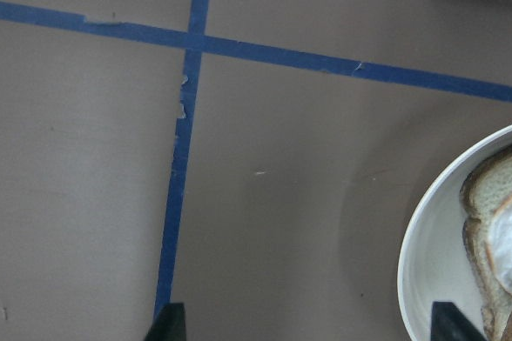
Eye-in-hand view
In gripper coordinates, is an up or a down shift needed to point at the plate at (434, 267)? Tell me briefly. Go down.
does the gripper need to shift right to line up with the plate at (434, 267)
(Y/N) Y
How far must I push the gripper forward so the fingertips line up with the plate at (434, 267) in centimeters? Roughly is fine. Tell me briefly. 11 centimetres.
